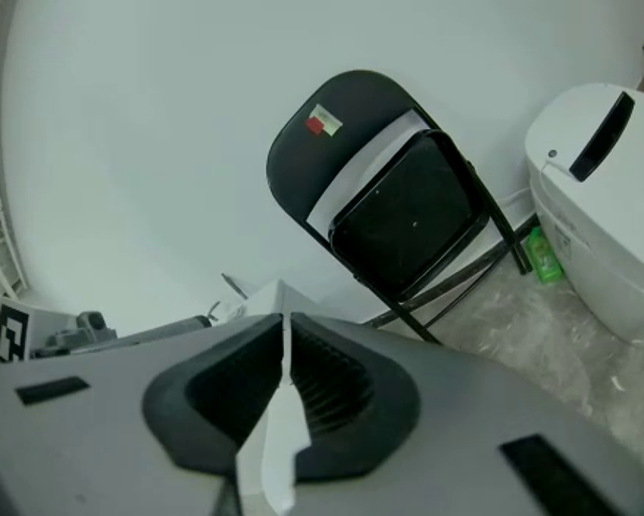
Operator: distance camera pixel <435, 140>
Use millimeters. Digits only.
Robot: 502
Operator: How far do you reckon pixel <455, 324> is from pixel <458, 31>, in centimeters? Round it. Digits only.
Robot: 104
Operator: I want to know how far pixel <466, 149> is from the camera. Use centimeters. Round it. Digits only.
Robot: 60
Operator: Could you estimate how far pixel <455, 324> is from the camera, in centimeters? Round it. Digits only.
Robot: 92
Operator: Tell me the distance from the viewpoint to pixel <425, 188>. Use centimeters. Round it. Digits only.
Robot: 58
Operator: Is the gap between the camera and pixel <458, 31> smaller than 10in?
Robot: no
